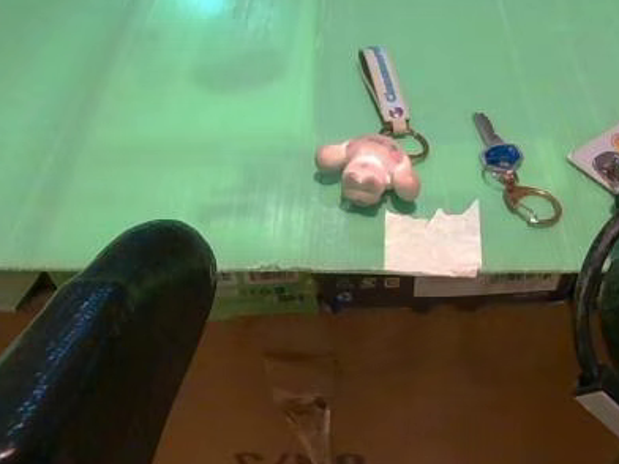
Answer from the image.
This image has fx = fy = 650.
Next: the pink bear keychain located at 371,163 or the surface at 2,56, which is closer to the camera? Should be the pink bear keychain located at 371,163.
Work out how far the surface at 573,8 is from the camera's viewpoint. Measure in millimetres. The camera is 412 millimeters from the surface at 573,8.
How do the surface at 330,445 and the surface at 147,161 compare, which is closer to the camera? Looks like the surface at 147,161.
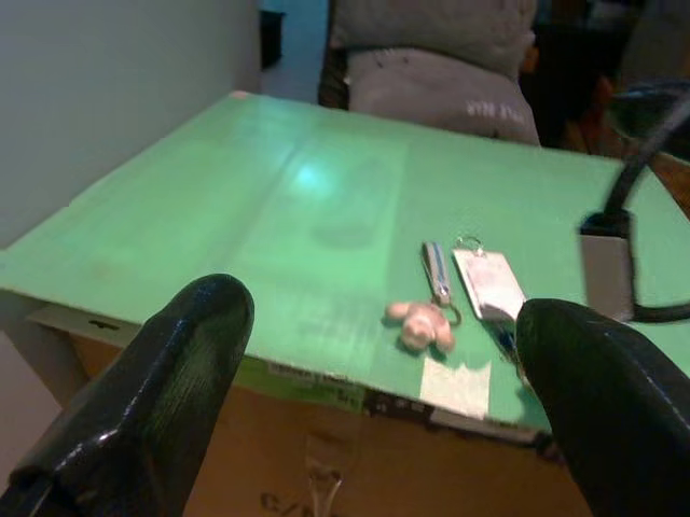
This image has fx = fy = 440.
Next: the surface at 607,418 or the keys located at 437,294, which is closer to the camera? Should be the surface at 607,418.
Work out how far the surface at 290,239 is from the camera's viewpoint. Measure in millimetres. The camera is 395 millimeters from the surface at 290,239.
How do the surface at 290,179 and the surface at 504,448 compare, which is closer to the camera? Looks like the surface at 504,448.
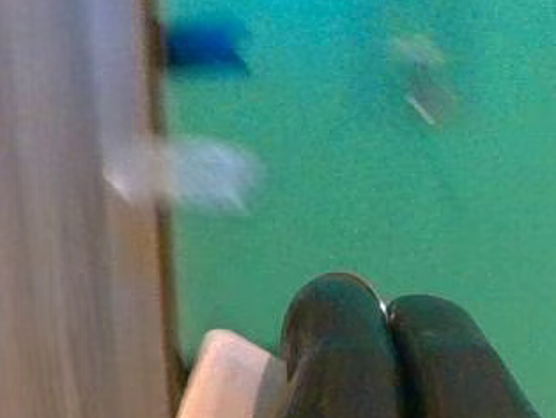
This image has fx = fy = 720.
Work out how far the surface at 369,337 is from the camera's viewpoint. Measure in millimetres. The camera is 77 millimeters from the surface at 369,337.
